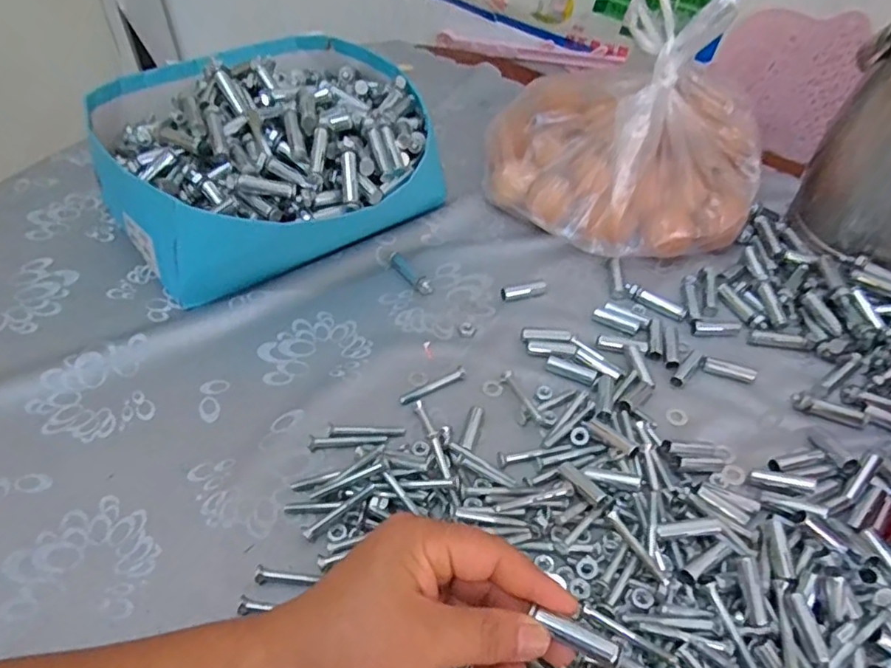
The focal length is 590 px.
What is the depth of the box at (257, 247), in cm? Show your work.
Edges: (107, 209), (420, 93)
Actual size ≈ 30.4 cm
Size in pixels = √((420 - 107)² + (209 - 93)²) = 334 px
Depth = focal length · actual size / size in pixels = 590 · 30.4 / 334 = 53.7 cm
